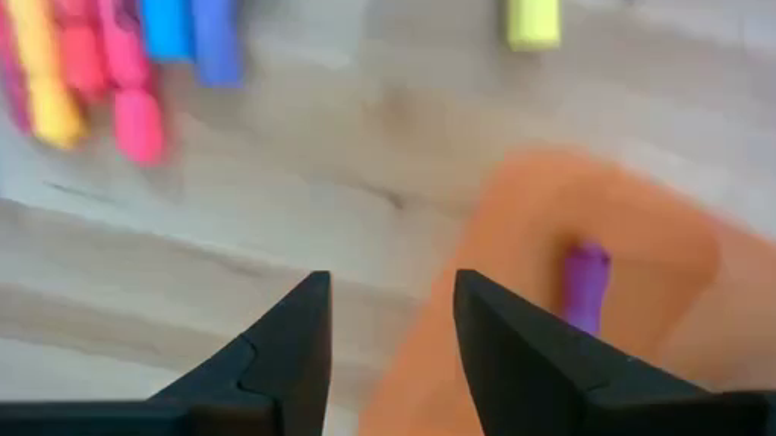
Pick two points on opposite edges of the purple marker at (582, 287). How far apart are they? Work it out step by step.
Actual size ~ 1.7 cm
Edge pixels: (564, 286), (605, 289)
Size in pixels = sqrt((605 - 564)**2 + (289 - 286)**2) = 41 px
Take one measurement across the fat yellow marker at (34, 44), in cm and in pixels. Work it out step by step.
Actual size ~ 1.5 cm
Edge pixels: (18, 49), (56, 39)
Size in pixels = sqrt((56 - 18)**2 + (49 - 39)**2) = 39 px
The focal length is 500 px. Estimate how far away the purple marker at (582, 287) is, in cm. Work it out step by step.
Distance from the camera = focal length * actual size / size in pixels = 500 * 1.7 / 41 = 20.7 cm
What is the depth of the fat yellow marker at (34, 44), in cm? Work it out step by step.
Distance from the camera = focal length * actual size / size in pixels = 500 * 1.5 / 39 = 19.2 cm
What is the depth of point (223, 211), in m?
0.22
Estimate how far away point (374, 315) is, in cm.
23.0
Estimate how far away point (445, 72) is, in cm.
19.4
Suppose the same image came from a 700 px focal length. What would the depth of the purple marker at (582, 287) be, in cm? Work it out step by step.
Distance from the camera = focal length * actual size / size in pixels = 700 * 1.7 / 41 = 29.0 cm
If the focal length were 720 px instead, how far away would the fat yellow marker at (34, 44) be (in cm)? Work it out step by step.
Distance from the camera = focal length * actual size / size in pixels = 720 * 1.5 / 39 = 27.7 cm
